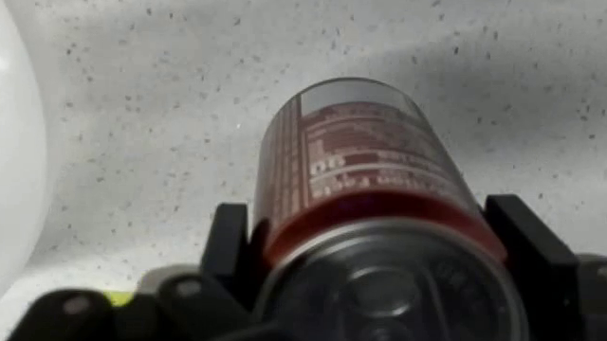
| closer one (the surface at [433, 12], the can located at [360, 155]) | the can located at [360, 155] |
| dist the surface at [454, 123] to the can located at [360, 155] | 0.17 metres |
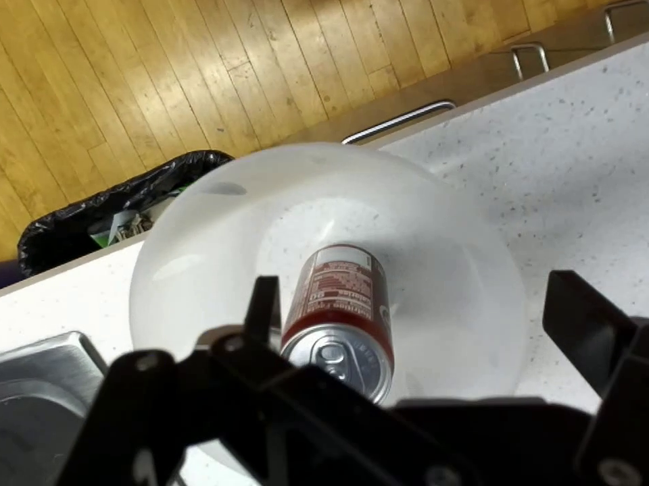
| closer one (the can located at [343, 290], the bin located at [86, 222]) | the can |
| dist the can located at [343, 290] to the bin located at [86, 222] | 0.66 metres |
